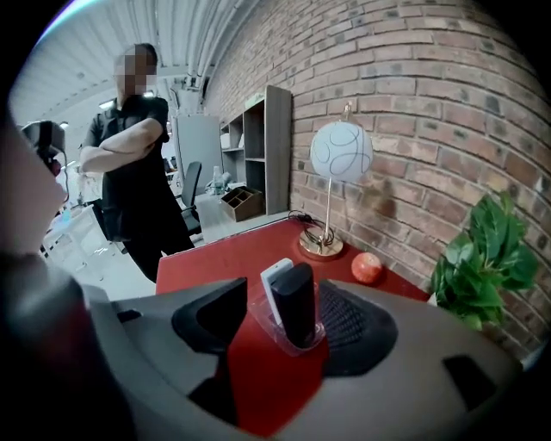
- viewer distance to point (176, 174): 1.440 m
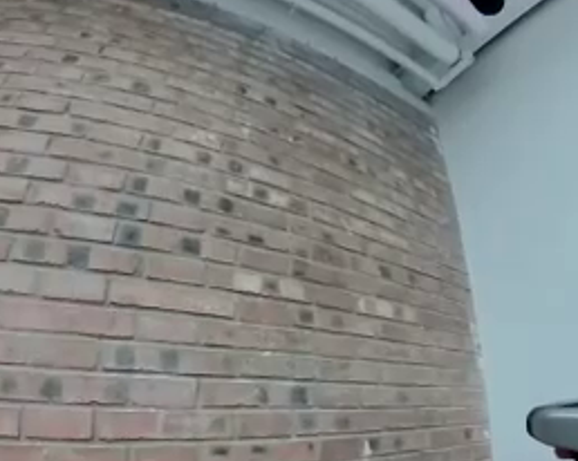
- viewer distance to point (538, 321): 0.861 m
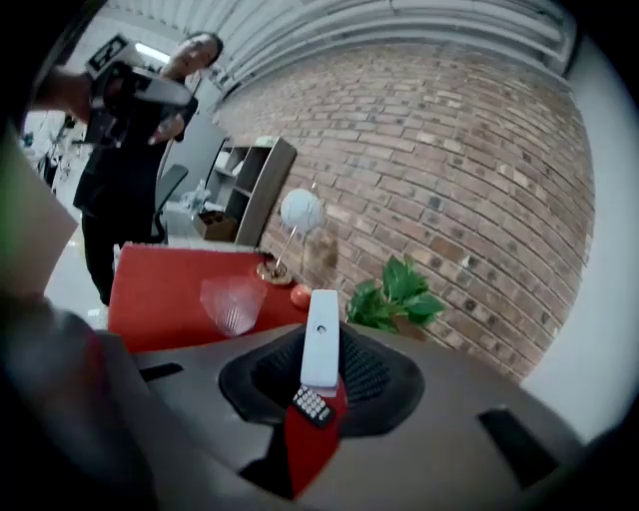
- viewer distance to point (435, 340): 0.392 m
